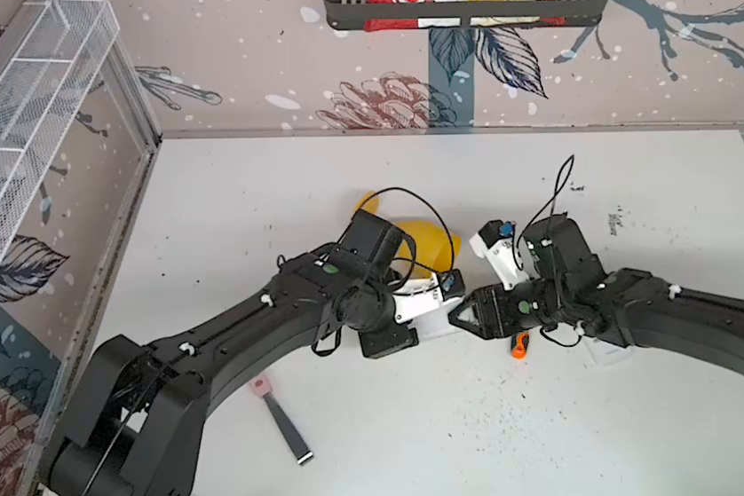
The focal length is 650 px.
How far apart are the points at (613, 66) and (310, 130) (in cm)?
59.0
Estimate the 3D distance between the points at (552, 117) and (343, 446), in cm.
72.4
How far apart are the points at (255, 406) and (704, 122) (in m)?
0.983
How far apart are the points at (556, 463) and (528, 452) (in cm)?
3.7
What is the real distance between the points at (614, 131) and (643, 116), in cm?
6.2
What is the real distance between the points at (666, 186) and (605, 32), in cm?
29.5
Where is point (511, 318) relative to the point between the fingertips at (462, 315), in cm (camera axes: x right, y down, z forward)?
5.8, -1.2, -8.5
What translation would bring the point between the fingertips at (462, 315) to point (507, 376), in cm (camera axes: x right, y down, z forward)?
6.6, 9.2, 2.4
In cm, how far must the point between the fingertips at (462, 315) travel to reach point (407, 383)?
12.7
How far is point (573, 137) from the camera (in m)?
1.258
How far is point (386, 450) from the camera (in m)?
0.851
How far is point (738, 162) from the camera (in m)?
1.214
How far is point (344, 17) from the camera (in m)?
0.936
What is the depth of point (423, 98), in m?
1.237
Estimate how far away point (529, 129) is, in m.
1.277
